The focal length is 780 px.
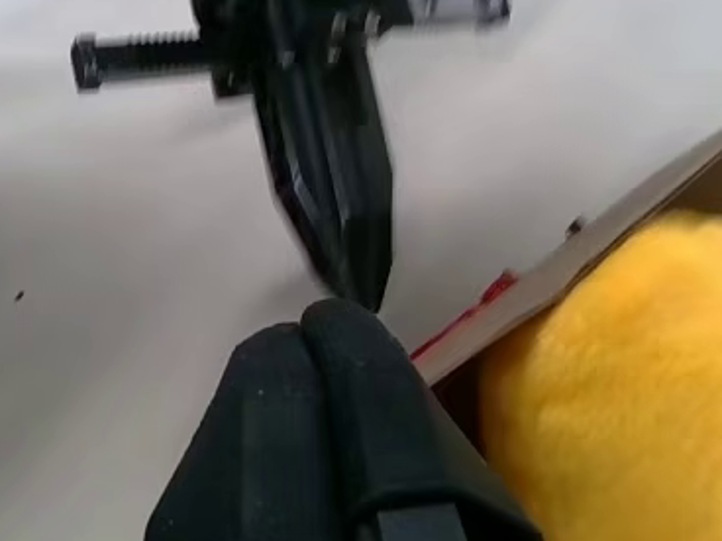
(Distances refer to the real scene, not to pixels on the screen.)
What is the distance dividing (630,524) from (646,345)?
0.103 feet

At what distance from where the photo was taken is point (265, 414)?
6.9 centimetres

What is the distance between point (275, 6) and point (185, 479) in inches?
6.48

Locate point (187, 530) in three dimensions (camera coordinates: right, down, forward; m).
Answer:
(-0.014, 0.021, 0.060)

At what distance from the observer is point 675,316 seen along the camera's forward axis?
0.473 feet

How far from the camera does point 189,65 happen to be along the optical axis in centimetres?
18.6

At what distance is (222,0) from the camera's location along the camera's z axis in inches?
7.78

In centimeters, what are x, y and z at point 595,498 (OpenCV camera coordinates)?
(4.1, 4.0, 14.1)

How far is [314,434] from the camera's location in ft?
0.220

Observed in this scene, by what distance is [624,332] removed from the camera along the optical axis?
148 millimetres

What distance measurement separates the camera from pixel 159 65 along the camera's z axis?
0.185m

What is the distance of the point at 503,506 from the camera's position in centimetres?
6.4

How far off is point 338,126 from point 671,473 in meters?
0.105

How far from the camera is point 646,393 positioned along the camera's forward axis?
14.3cm

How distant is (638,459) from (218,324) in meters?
0.131

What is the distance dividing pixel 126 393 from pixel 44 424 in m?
0.025

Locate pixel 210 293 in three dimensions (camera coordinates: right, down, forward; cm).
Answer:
(-4.7, 0.7, 23.8)
